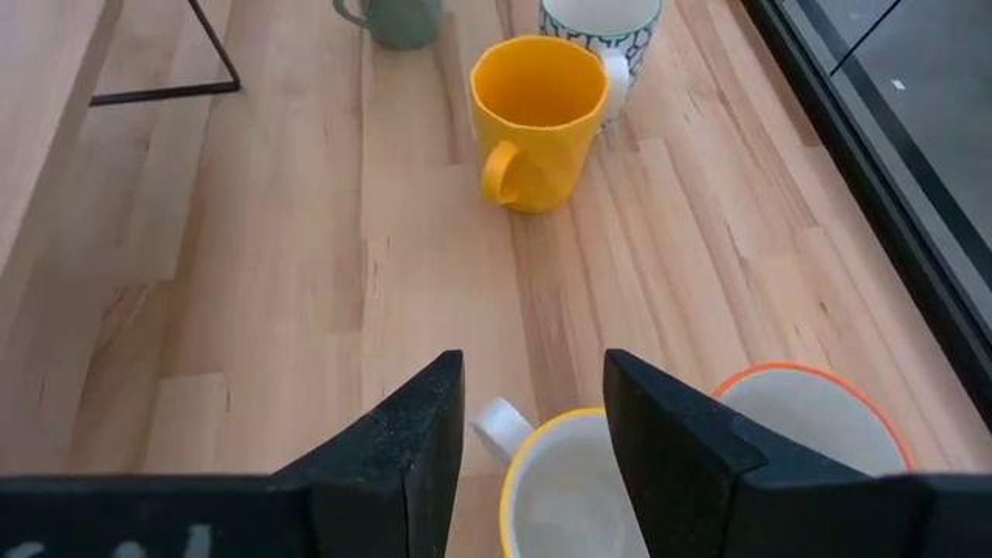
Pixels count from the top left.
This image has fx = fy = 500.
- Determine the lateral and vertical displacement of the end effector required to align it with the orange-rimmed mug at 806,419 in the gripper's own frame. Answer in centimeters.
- The in-plane displacement from the gripper axis to the orange-rimmed mug at 806,419 amounts to 13.1 cm to the right and 8.4 cm down.
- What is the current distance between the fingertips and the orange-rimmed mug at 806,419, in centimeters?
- It's 18.3 cm.
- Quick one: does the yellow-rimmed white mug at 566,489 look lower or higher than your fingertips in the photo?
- The yellow-rimmed white mug at 566,489 is lower in the photo.
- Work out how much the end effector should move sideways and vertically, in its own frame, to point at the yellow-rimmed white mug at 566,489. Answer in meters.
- It's 0.023 m to the right and 0.124 m down in the gripper's frame.
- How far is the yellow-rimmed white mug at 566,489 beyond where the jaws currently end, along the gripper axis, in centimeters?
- The yellow-rimmed white mug at 566,489 is 9.6 cm ahead.
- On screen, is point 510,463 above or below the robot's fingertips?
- In the photo, point 510,463 is below the robot's fingertips.
